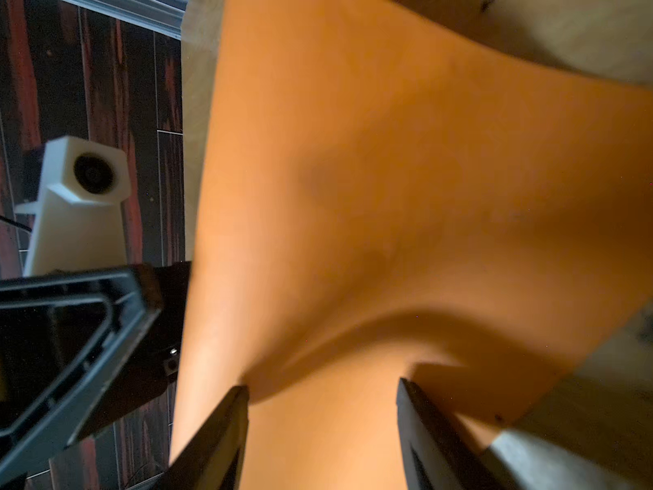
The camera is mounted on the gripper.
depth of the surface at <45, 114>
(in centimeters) 46.9 cm
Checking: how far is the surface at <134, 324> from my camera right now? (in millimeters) 82 mm
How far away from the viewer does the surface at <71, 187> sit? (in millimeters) 130 mm
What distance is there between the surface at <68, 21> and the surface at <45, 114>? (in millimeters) 157 mm
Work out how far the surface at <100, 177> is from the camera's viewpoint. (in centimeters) 14.6 cm
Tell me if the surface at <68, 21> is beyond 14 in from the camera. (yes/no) Yes
